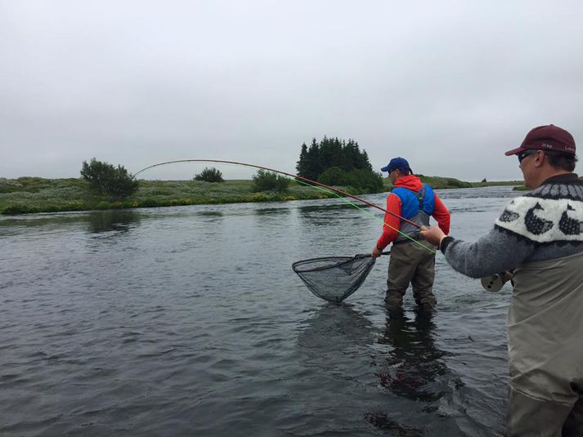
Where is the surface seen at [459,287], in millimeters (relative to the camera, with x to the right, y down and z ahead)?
(4284, 1755, 10805)

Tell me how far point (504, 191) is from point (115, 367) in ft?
267

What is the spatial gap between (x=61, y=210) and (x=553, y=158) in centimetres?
5901

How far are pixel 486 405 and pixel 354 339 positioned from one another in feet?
8.42

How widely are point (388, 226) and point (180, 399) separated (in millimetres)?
4067

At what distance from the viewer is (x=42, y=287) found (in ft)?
39.1

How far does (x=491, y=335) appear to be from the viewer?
7156mm

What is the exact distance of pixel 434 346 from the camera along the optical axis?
6.67m

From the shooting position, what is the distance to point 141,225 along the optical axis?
30219 millimetres

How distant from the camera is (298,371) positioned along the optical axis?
609 centimetres

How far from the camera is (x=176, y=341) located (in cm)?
737

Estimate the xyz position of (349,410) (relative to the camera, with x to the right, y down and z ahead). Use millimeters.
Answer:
(683, 2260, 4973)

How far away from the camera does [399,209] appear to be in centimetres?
729

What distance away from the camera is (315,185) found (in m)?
6.41

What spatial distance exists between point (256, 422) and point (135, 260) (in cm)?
1249

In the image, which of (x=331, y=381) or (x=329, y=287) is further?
(x=329, y=287)

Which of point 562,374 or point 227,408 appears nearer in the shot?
point 562,374

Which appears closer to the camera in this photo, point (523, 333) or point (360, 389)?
point (523, 333)

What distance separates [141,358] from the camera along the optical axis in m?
6.69

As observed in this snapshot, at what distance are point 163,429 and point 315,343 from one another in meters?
3.04

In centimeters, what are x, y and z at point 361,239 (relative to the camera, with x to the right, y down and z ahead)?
(331, 100, 1988)

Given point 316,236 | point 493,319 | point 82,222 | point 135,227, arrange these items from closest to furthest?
point 493,319
point 316,236
point 135,227
point 82,222

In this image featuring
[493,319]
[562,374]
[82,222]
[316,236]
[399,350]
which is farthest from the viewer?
[82,222]
